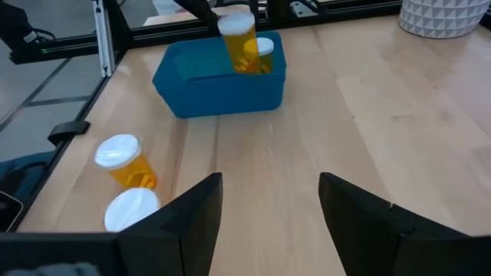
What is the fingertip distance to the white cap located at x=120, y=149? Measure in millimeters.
205
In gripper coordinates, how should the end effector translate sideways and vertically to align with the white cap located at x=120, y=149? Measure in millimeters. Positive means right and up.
[-142, -44]
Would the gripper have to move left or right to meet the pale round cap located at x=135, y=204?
left
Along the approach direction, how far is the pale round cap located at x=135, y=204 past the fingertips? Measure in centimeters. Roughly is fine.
8
